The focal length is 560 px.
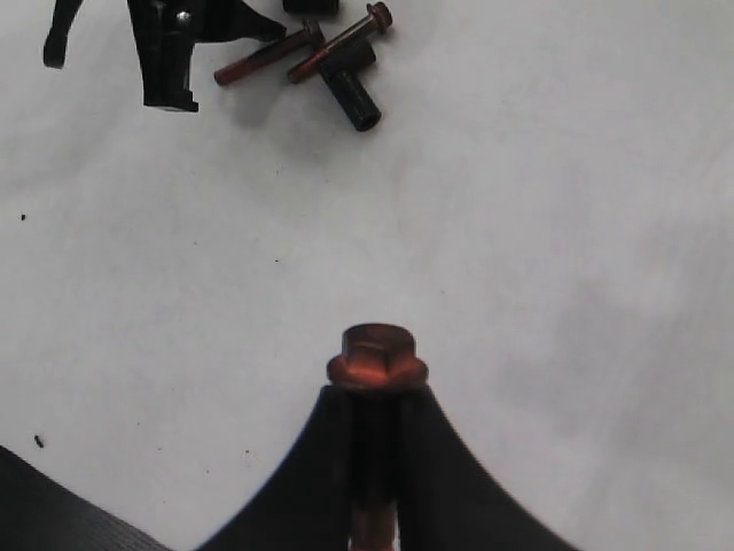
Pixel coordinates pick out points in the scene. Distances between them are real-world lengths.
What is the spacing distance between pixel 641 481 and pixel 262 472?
19.8 cm

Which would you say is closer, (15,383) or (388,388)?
(388,388)

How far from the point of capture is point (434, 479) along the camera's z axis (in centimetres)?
8.1

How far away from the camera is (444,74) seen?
0.356 m

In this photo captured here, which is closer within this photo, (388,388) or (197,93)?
(388,388)

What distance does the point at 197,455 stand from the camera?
0.313 m

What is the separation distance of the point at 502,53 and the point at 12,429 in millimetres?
368

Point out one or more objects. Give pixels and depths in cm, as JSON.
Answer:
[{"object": "copper bolt", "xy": [377, 358], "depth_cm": 10.6}]

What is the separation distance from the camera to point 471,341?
0.314 m

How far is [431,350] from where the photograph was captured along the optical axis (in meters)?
0.315

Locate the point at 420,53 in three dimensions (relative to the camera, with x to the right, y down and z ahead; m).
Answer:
(0.031, -0.126, 0.361)

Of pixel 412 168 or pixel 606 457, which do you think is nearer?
pixel 606 457

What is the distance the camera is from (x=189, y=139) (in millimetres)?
361

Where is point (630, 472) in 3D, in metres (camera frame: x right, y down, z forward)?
(0.132, 0.113, 0.291)

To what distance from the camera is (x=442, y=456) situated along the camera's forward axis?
0.285ft

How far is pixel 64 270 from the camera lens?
13.66 inches

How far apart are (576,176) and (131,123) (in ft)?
0.920

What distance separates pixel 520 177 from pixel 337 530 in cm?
29.1
